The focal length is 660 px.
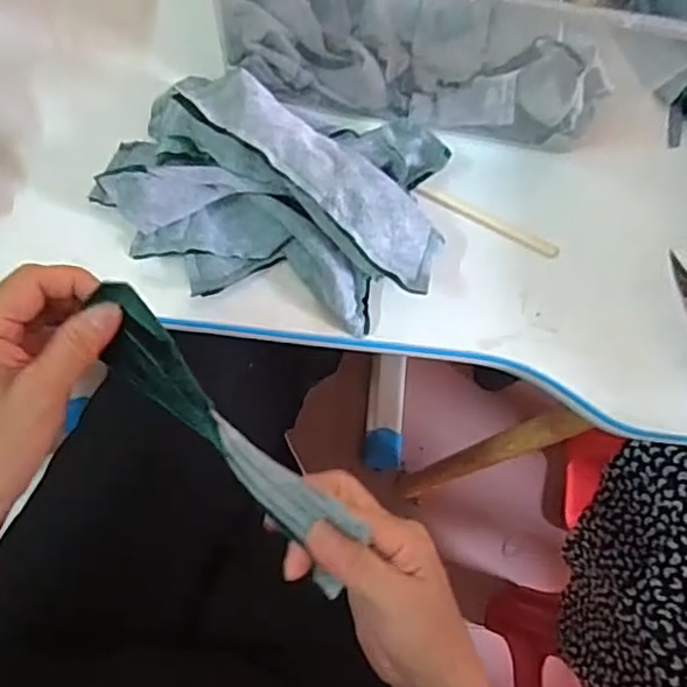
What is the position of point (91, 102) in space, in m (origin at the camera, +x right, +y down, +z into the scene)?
(-0.185, -0.174, 0.481)

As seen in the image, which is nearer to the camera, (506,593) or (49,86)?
(49,86)

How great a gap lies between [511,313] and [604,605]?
0.466 meters

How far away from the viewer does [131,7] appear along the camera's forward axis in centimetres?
51.2

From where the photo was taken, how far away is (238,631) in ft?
1.622

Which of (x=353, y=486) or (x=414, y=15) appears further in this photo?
(x=414, y=15)

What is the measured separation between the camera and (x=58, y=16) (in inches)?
19.54

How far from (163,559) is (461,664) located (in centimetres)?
25.6

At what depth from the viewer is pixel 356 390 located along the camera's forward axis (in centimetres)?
107.5

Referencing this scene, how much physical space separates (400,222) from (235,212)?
0.364 ft

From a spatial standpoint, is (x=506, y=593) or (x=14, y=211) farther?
(x=506, y=593)

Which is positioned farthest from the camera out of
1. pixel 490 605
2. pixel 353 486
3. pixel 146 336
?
pixel 490 605

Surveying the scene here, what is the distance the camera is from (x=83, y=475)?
460 mm

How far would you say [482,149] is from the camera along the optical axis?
1.703 ft

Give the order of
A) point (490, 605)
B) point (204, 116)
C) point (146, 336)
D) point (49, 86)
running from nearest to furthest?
point (146, 336) → point (204, 116) → point (49, 86) → point (490, 605)

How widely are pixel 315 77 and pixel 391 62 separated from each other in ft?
0.164

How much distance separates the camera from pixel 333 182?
430 millimetres

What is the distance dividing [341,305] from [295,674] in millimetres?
291

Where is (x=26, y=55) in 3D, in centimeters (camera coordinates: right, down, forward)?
(-23.1, -20.7, 47.6)

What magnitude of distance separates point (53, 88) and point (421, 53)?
0.265 metres

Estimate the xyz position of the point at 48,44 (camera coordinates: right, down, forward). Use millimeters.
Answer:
(-217, -216, 484)

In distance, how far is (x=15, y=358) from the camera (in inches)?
11.22

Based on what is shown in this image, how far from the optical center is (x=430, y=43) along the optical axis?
1.709 feet
